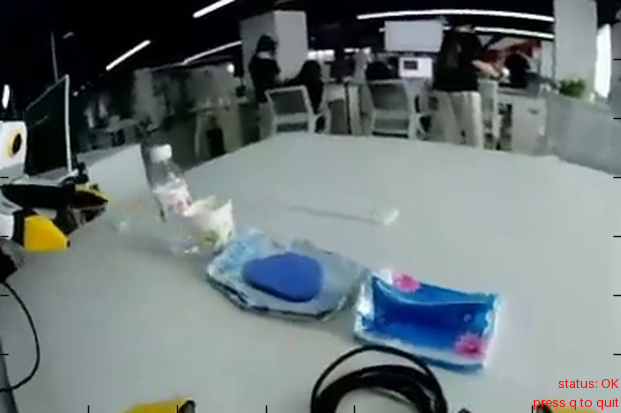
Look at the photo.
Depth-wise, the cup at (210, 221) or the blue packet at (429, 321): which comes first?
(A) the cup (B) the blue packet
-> B
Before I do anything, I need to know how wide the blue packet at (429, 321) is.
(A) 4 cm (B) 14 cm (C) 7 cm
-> B
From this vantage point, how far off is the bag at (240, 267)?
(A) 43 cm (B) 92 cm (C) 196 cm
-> A
